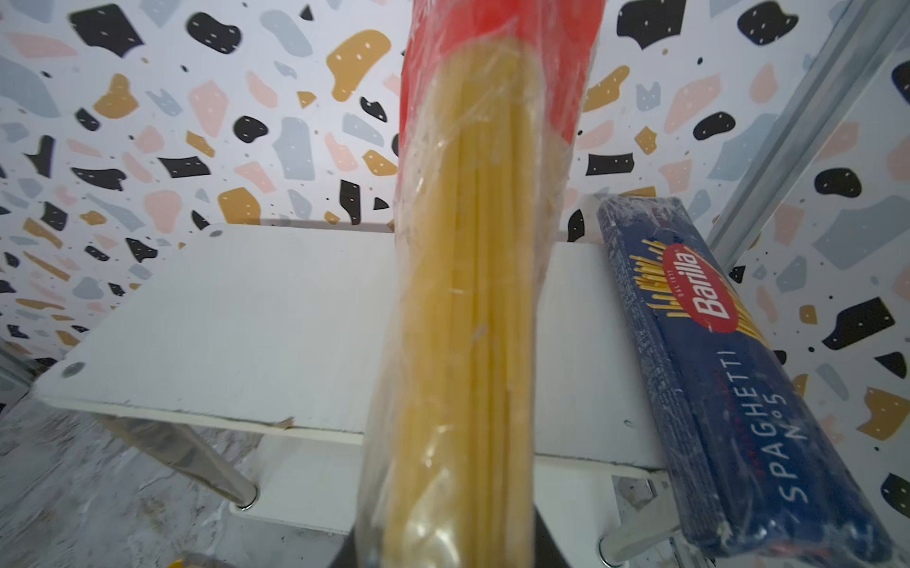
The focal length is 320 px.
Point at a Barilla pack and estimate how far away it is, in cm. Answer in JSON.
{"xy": [766, 492], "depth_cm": 13.2}
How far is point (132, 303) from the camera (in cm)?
27.4
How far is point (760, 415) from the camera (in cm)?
15.0
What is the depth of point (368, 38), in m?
0.30
